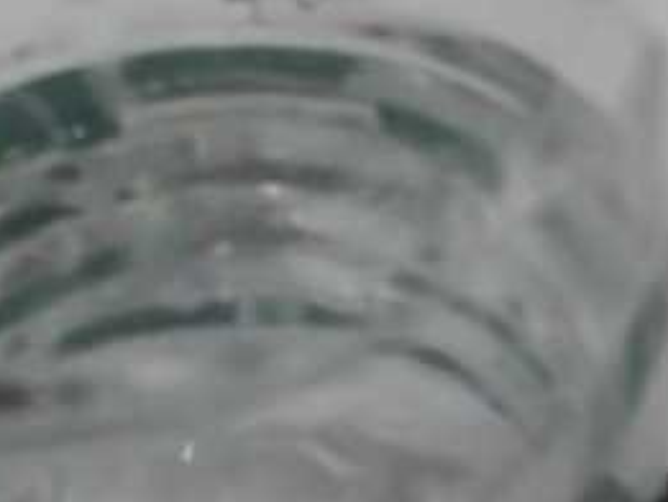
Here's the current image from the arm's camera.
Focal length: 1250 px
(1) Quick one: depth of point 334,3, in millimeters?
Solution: Its depth is about 246 millimetres.
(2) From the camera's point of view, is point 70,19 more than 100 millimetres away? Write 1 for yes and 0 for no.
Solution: 1
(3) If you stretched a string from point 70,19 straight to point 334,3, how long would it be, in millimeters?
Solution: About 54 millimetres apart.
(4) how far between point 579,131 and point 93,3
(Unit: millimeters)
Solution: Around 105 millimetres, point to point.
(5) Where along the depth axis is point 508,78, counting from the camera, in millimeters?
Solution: Approximately 225 millimetres.
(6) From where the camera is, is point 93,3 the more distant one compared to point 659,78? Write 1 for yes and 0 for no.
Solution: 1
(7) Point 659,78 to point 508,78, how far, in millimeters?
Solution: My estimate is 25 millimetres.
